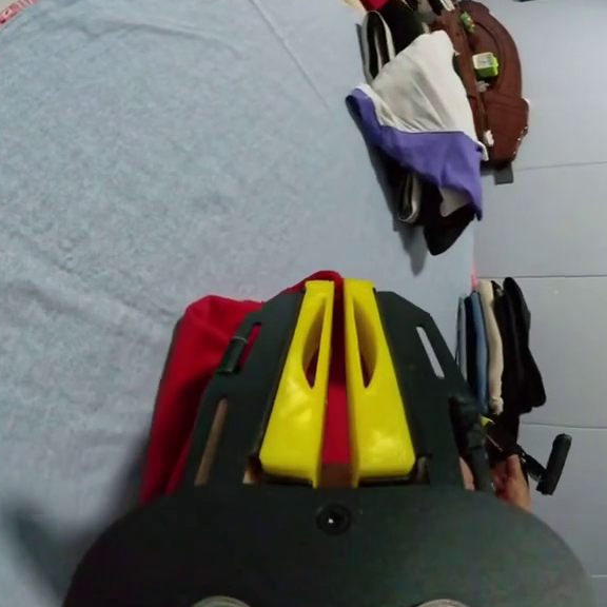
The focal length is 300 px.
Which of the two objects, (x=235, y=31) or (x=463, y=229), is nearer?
(x=235, y=31)

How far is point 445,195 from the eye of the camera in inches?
16.68

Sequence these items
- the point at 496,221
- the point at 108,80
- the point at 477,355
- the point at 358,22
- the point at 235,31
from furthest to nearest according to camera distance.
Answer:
the point at 496,221 > the point at 477,355 > the point at 358,22 > the point at 235,31 > the point at 108,80

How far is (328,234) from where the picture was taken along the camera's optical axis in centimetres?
33.1

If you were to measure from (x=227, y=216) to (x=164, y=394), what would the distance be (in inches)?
5.62

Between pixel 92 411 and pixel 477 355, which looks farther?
pixel 477 355

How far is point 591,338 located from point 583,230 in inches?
18.82

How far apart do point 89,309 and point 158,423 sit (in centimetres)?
8.6

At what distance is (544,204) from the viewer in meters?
1.033

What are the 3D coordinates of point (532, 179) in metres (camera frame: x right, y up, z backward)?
(1.109, 0.601, -1.091)

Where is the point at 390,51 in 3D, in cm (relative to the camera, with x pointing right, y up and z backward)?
(13.2, 41.3, -36.4)

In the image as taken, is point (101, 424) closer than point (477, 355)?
Yes

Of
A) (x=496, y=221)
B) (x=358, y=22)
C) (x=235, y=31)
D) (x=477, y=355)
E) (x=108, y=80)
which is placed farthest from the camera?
(x=496, y=221)

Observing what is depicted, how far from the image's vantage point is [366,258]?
0.395 meters

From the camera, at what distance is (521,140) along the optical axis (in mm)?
1139

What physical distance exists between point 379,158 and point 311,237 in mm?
225

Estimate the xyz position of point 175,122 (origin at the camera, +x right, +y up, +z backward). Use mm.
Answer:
(-100, 134, -189)

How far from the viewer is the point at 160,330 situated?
195 millimetres

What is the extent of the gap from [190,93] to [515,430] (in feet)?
3.184

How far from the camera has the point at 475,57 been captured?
1.318 metres

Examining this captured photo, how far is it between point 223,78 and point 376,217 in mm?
282

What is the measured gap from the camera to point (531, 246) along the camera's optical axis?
104.4 cm

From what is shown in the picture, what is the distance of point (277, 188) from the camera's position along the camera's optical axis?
10.67 inches
